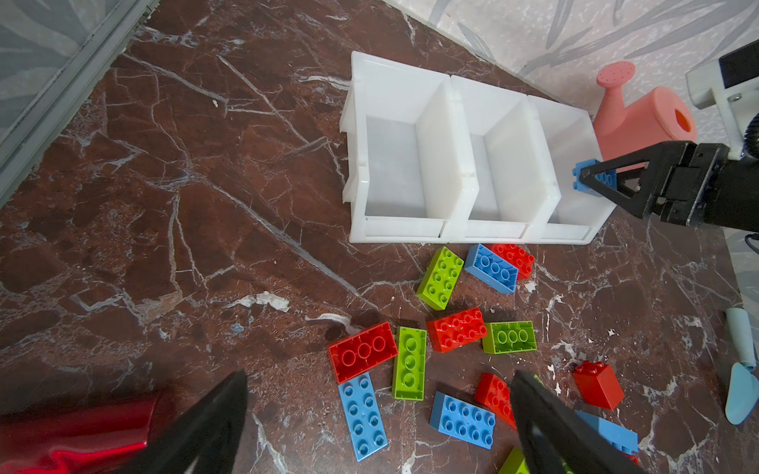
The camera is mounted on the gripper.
If the blue lego at [486, 265] is dragged toward the red lego at [362, 351], which side of the blue lego at [486, 265] leads, right or left? left
If objects are stored in an array ordered by image column, with index 0 at the left, which gets index 0: the red lego at [362, 351] or the blue lego at [486, 265]? the red lego
